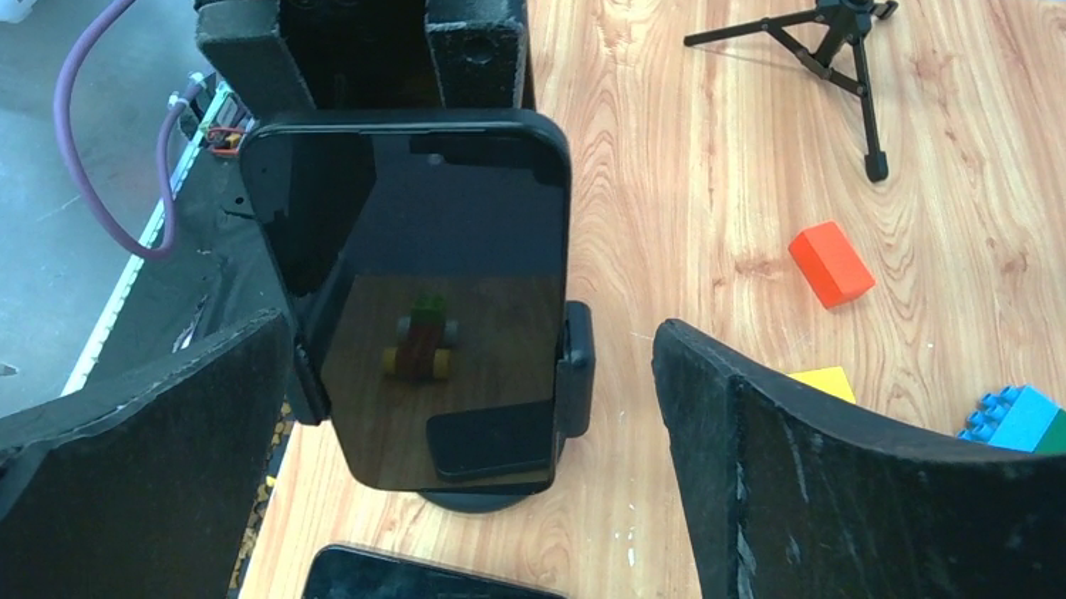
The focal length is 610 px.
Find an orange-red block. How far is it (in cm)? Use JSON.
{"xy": [829, 261], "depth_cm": 39.8}
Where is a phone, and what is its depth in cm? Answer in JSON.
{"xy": [410, 201], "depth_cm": 13.3}
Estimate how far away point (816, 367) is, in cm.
39.0
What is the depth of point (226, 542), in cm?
11.6
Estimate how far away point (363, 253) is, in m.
0.143
